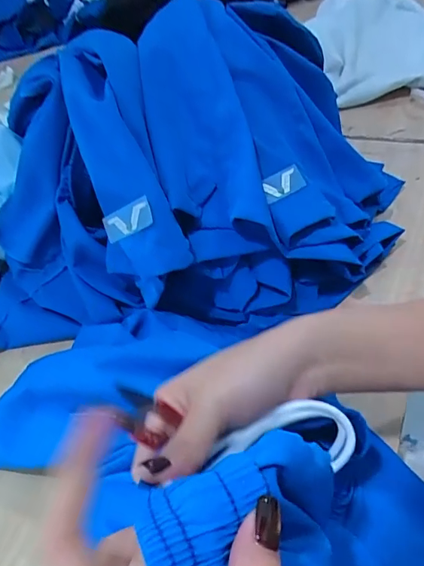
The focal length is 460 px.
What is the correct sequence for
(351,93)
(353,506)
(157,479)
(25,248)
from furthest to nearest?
(351,93) → (25,248) → (353,506) → (157,479)

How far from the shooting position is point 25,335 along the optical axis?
533mm

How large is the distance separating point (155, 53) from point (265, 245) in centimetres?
21.0

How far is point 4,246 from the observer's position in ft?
1.732

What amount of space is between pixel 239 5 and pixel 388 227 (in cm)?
27.2

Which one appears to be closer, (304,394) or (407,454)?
(304,394)

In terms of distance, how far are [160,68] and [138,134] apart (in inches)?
3.08

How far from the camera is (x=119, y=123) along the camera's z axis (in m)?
0.423

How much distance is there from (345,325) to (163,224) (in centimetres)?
20.0

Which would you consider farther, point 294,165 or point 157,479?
point 294,165

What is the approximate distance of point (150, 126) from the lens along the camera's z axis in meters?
0.447

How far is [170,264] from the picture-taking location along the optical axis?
414mm

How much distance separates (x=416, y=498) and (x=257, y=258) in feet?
0.833

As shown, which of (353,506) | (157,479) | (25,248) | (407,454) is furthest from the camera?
(25,248)

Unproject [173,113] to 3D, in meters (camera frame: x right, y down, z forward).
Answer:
(-0.035, -0.158, 0.456)

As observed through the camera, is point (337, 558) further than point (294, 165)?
No

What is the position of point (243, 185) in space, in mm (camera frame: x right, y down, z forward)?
(31, -92, 449)

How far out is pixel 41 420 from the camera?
0.393m

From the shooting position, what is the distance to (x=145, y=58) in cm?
46.8

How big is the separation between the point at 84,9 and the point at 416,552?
1.101m

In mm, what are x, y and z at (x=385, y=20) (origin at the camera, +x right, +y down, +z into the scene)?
(306, -458, 845)

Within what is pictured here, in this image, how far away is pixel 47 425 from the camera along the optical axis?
0.392 meters

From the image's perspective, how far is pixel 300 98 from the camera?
479 millimetres
